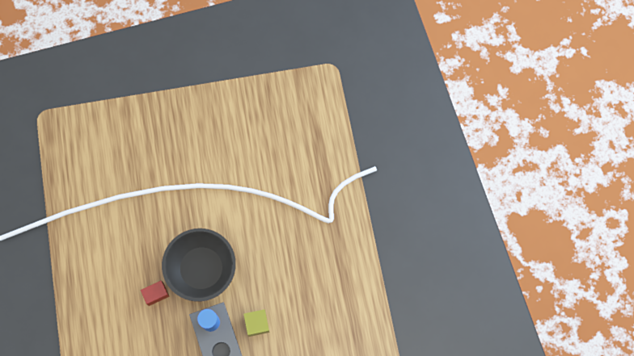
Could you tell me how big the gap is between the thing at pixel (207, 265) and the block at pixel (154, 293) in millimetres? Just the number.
8
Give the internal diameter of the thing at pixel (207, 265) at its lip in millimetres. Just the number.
81
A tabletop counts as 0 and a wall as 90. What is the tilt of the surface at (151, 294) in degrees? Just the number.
0
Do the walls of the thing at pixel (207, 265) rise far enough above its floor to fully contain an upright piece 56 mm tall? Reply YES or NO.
NO.
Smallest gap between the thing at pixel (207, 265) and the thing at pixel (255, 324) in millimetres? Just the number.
35
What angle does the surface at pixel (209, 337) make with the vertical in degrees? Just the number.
90
